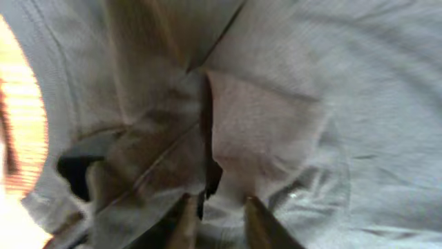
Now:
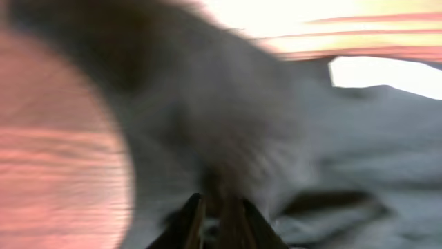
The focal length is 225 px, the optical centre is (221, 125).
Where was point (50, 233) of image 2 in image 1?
hidden
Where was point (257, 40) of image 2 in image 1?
out of view
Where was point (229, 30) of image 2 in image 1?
out of view
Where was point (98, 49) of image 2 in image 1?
out of view
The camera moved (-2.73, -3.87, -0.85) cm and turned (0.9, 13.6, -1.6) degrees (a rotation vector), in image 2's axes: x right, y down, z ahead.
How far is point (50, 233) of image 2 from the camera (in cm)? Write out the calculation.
Same point in image 1: hidden, so can't triangulate
Depth by eye ≈ 14.5 cm
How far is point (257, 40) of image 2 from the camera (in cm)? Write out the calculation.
Same point in image 1: out of view, so can't triangulate
Depth by eye ≈ 11.8 cm
